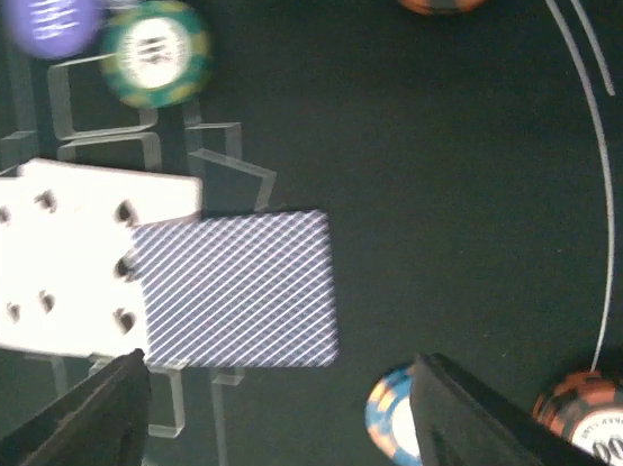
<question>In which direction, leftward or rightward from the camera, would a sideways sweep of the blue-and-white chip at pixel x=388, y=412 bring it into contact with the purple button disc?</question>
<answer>Leftward.</answer>
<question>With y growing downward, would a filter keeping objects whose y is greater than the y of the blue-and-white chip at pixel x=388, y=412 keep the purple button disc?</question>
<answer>No.</answer>
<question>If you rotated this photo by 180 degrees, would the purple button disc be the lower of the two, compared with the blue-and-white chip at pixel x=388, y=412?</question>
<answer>Yes.</answer>
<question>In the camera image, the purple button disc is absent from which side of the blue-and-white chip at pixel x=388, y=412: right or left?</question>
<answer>Right.</answer>
